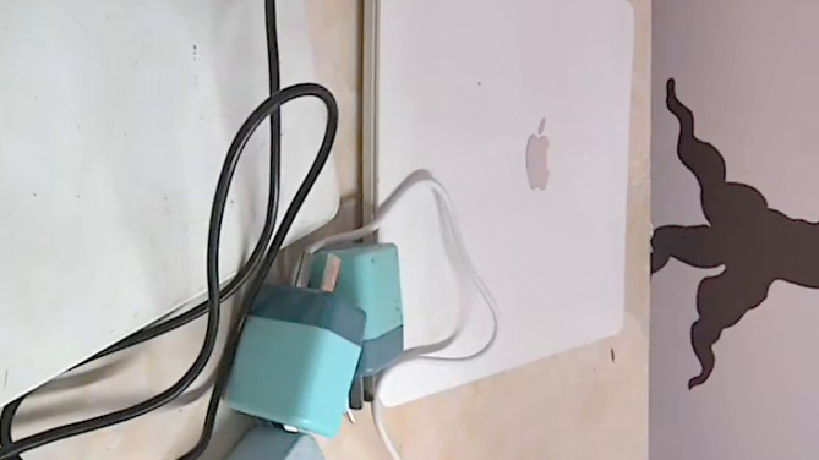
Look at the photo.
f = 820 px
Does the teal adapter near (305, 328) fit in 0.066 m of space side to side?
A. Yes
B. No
A. Yes
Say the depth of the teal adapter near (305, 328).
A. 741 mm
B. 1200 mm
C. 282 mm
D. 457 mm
C. 282 mm
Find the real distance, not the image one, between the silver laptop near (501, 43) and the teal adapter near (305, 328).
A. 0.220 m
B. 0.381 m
A. 0.220 m
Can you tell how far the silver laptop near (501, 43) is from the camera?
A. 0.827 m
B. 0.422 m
B. 0.422 m
